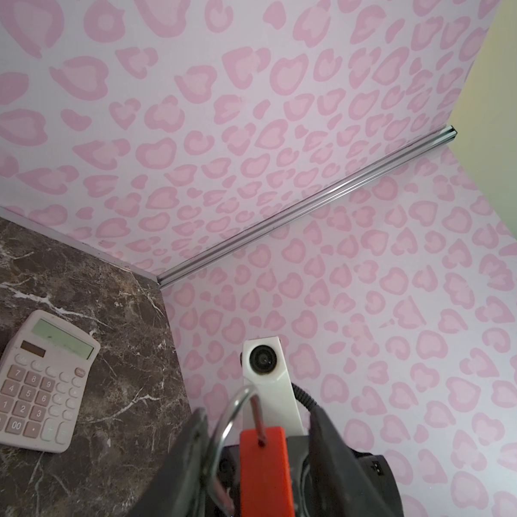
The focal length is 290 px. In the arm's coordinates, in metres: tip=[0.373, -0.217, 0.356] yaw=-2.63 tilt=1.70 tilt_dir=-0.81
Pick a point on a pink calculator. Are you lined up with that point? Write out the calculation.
Pink calculator: at (38, 384)
Spot straight below the gripper: left of the picture
Gap right in the picture ~ 0.010 m
Gap up in the picture ~ 0.258 m
Picture right, in the arm's axes = (cos(yaw), sin(yaw)) = (cos(-2.63), sin(-2.63)) = (-0.872, -0.490)
Picture up, in the arm's axes = (-sin(yaw), cos(yaw)) = (0.490, -0.872)
Move = gap right * picture right + gap up * picture up = 0.010 * (-0.872, -0.490) + 0.258 * (0.490, -0.872) = (0.118, -0.230) m
Target = tip + move = (0.373, -0.217) + (0.118, -0.230) = (0.491, -0.447) m
Length of the move = sqrt(0.118**2 + (-0.230)**2) = 0.259 m
Lined up (within 0.02 m)? 0.259 >= 0.02, so no
